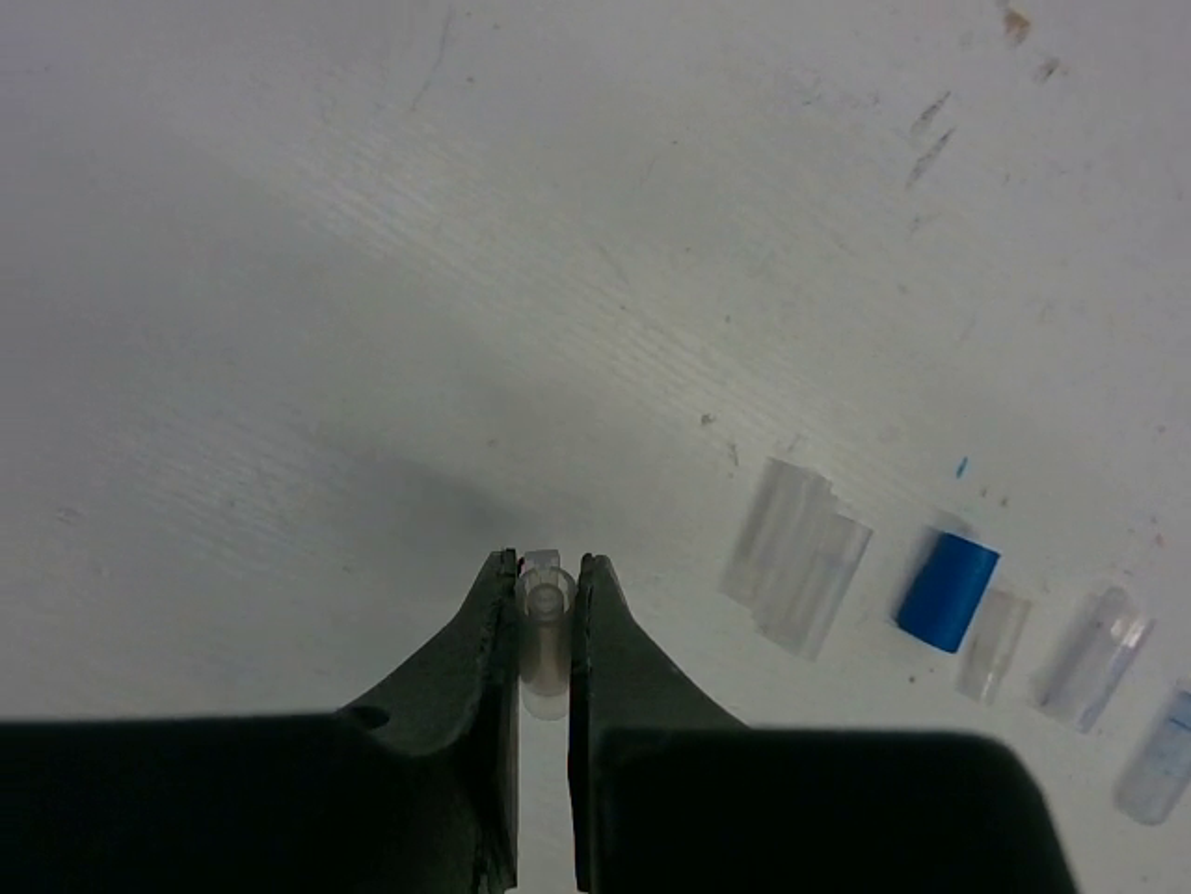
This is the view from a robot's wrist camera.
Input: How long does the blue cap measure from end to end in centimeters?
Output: 3
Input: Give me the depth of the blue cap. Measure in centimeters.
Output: 20
